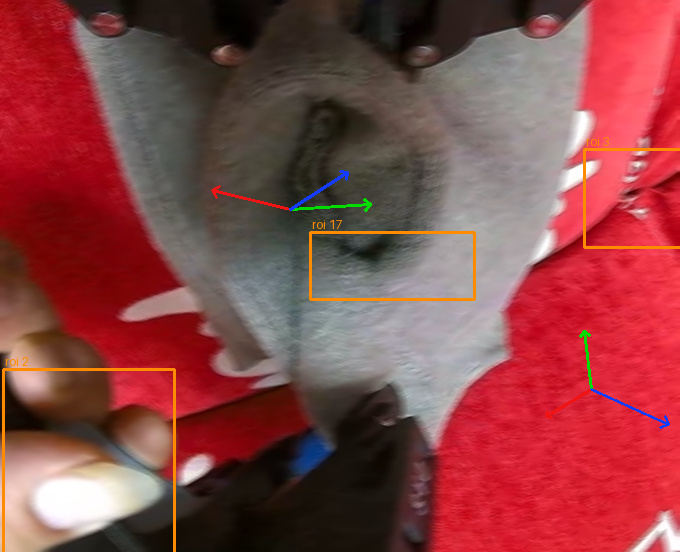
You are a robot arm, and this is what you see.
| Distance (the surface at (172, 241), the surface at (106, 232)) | 47 mm |
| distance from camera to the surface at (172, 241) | 152 mm |
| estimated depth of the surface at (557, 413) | 273 mm |
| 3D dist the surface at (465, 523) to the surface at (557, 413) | 111 mm |
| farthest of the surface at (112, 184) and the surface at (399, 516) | the surface at (112, 184) |
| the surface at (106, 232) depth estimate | 168 mm |
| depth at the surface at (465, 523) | 242 mm |
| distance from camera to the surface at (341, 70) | 75 mm |
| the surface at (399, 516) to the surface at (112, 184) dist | 164 mm |
